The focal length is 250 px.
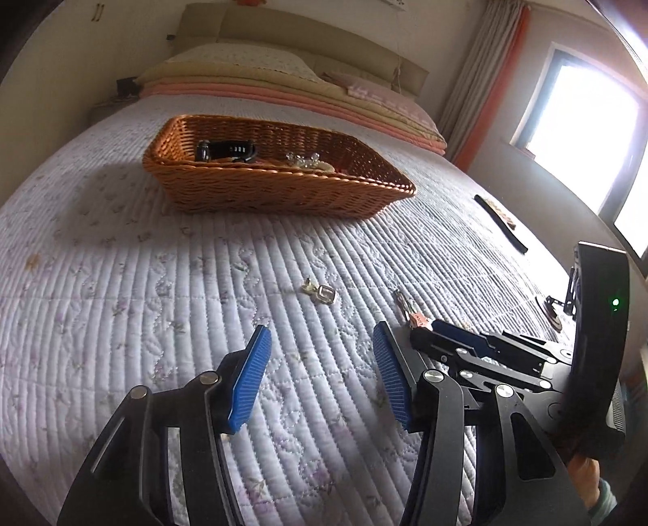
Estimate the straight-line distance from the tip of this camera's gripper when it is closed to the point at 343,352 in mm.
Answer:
40

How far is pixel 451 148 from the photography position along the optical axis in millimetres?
1829

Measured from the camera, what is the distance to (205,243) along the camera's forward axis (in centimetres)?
19.1

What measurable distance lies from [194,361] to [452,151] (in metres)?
2.34

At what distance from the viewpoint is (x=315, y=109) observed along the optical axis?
1.00 meters

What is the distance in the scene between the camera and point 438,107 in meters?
1.83

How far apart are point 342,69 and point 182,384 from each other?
1.88 metres

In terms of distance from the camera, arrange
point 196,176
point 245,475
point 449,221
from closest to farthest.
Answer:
point 245,475 < point 196,176 < point 449,221

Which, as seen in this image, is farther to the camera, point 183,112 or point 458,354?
point 183,112

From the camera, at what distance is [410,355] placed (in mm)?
93

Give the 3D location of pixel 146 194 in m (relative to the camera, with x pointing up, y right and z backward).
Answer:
(0.078, -0.190, -0.209)

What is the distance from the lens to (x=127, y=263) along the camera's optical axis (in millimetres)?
147

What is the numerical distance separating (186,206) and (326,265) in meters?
0.14

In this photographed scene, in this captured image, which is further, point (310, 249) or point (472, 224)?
point (472, 224)

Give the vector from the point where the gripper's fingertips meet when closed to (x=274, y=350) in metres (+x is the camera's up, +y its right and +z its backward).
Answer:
(-0.016, -0.030, -0.016)

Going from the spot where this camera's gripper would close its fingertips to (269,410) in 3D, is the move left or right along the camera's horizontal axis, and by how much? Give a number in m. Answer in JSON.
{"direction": "left", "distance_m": 0.029}

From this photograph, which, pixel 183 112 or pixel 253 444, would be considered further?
pixel 183 112

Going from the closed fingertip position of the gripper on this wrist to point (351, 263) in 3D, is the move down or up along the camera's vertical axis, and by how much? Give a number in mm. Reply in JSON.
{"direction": "up", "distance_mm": 39}

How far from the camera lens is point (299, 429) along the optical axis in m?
0.11

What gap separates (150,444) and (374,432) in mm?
122

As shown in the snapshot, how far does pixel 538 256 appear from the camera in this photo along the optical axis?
606mm

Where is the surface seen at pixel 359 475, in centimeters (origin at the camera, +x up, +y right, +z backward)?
(-11.4, 2.0, -10.1)

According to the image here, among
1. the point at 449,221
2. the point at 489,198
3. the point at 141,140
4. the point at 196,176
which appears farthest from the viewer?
the point at 489,198

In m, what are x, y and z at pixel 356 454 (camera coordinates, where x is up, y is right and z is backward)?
(-0.105, 0.018, -0.110)

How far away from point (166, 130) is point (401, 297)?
29.4 centimetres

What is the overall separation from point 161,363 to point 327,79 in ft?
5.22

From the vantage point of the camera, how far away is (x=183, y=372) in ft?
0.37
